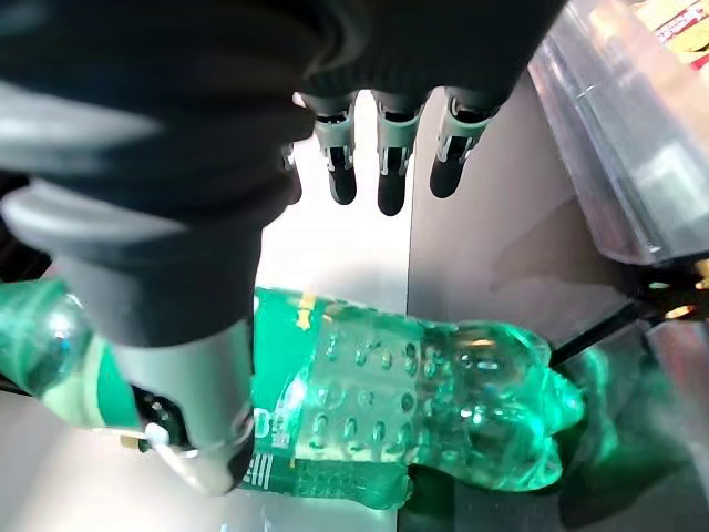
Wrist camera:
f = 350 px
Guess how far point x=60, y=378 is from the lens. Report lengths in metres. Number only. 0.129
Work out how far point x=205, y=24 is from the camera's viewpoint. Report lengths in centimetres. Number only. 4.2
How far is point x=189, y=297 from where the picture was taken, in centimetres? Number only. 6.5
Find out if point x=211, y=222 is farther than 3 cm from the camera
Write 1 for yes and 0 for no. 1
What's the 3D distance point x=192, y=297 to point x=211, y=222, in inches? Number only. 0.6
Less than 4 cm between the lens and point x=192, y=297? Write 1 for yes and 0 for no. 0
